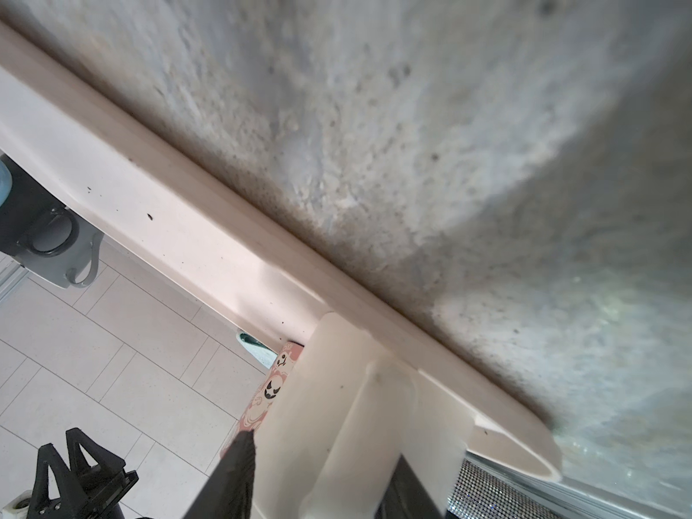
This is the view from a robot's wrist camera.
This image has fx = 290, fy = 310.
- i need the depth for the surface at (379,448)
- 7.1 cm.
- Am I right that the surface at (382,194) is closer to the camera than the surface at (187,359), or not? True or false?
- True.
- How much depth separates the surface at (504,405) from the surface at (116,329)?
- 54.5 cm.
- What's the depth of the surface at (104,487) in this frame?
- 30.9 cm.
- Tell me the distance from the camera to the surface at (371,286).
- 10.3 cm.
